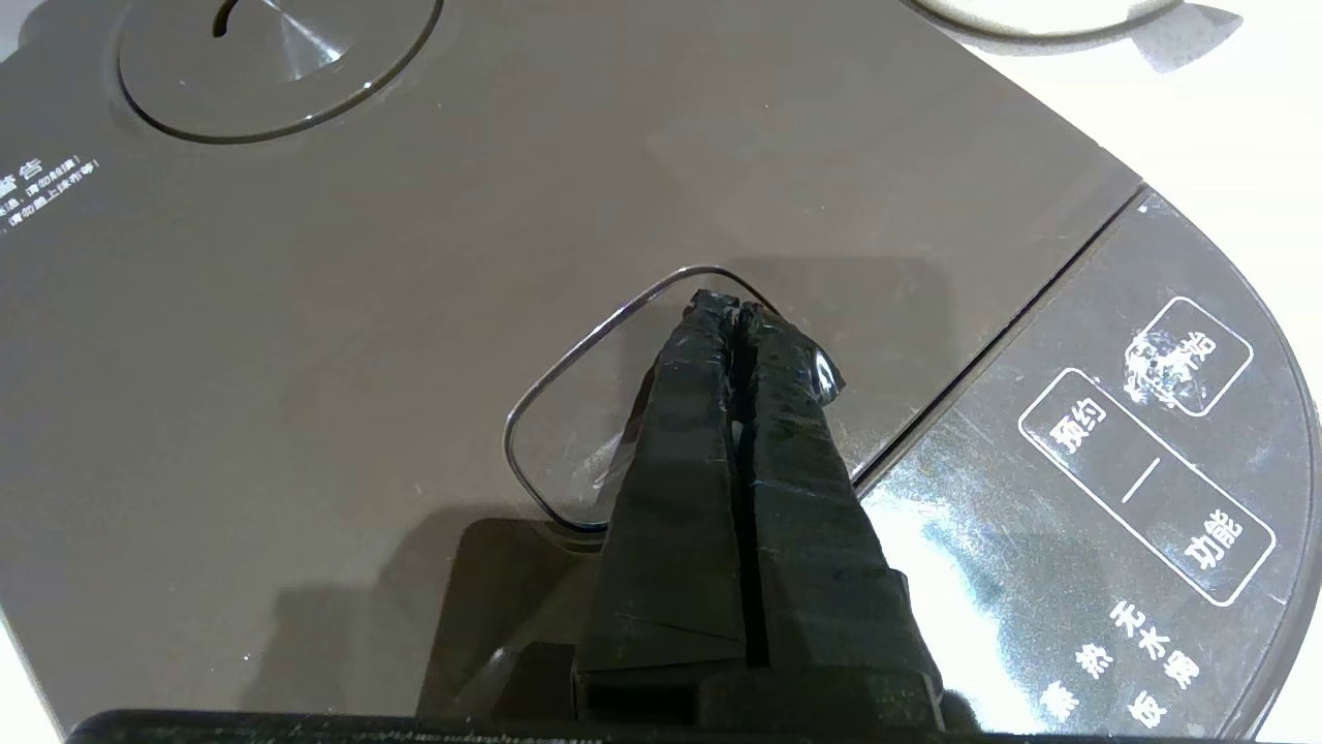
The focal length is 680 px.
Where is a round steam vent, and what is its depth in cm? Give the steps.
Pixel: (270, 62)
Opposite edges: (118, 72), (398, 72)
Span in pixels = 398 - 118 = 280 px
Physical span ≈ 7.1 cm
Depth = focal length · physical span / span in pixels = 680 · 7.1 / 280 = 17.2 cm
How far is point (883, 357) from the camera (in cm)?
14.1
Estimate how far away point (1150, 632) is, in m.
0.116
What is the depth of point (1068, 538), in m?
0.120
